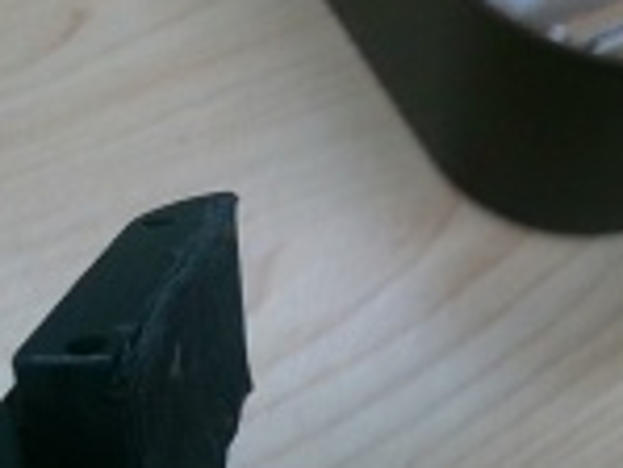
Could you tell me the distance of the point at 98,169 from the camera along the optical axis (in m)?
0.24

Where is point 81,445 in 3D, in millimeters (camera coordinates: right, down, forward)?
(-19, 18, 79)

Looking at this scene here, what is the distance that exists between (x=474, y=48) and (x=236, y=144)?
0.246 ft

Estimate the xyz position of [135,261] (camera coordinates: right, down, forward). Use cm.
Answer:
(-1.7, 0.3, 9.5)

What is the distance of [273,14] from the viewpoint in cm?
26.8

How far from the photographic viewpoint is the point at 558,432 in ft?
0.64

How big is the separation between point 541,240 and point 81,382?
0.16m

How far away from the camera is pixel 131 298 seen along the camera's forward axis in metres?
0.09

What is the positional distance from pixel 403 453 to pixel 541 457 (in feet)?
0.10

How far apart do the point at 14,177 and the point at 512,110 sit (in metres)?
0.12

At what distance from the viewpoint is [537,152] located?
20.1 cm

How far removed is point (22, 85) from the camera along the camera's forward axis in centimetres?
25.6

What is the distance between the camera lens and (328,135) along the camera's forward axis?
24.3 cm

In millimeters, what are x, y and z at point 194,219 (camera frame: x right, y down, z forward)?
(-13, -1, 104)

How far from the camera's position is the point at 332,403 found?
201 mm

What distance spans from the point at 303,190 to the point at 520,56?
2.84 inches

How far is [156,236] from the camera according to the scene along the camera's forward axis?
0.10 meters
